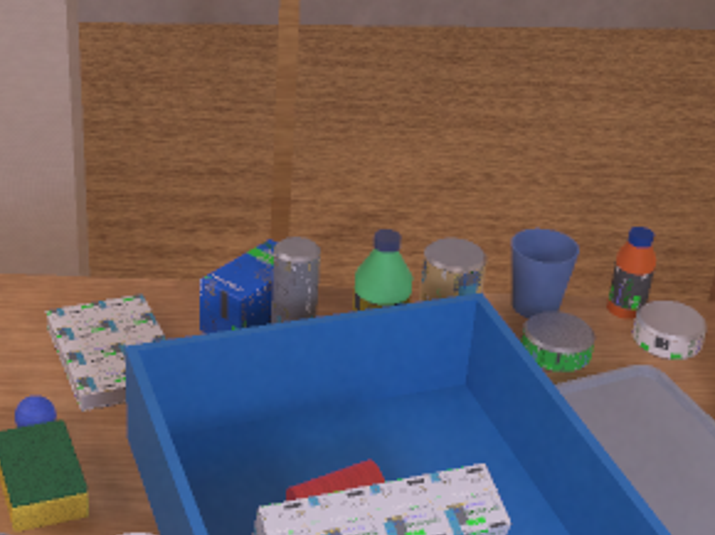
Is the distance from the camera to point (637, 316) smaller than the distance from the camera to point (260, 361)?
No.
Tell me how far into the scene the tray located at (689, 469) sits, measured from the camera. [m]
1.44 m.
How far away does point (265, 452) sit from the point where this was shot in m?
1.41 m.
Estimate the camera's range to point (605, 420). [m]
1.50 m.
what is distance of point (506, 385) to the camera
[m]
1.43 m.
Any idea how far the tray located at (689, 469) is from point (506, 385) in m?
0.22 m.
